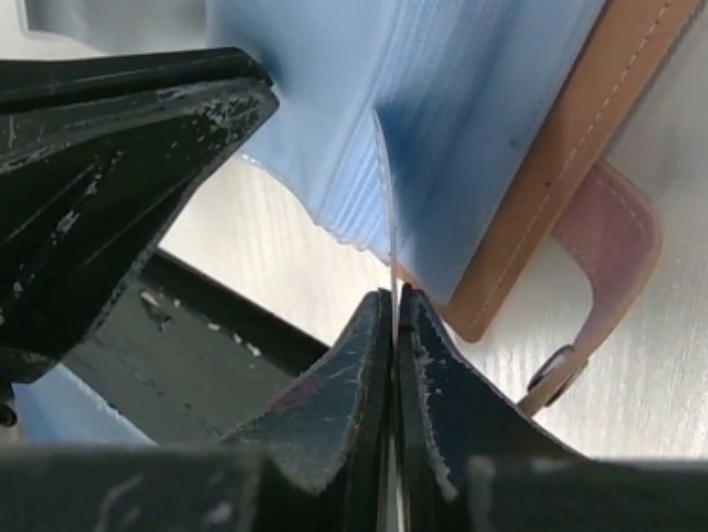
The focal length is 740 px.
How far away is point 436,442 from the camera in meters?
0.076

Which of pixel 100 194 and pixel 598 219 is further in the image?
pixel 100 194

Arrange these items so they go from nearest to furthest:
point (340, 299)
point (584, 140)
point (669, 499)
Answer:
point (669, 499) < point (584, 140) < point (340, 299)

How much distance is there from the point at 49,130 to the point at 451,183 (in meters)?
0.078

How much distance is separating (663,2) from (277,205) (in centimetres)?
12.9

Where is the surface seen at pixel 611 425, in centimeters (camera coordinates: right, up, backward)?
(5.6, -3.5, -16.0)

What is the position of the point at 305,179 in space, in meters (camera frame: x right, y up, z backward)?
(-0.011, 0.021, -0.178)

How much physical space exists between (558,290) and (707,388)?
0.110 ft

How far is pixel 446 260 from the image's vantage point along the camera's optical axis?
0.160 m

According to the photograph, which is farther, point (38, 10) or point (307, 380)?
point (38, 10)

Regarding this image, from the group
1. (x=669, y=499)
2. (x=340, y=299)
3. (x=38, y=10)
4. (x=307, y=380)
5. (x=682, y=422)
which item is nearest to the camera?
(x=669, y=499)

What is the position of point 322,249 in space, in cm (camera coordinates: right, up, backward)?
(-0.8, 0.5, -20.5)

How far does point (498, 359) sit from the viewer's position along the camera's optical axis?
17.5 centimetres

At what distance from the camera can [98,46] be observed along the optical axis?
23.3cm

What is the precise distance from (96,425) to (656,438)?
0.381 metres

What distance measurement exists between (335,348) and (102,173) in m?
0.074

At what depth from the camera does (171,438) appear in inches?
14.61

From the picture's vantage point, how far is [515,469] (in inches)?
1.32

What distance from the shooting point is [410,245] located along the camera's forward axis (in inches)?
6.48

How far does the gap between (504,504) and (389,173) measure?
4.98 inches

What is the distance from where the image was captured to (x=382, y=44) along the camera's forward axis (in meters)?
0.136

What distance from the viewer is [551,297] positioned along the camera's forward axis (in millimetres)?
152
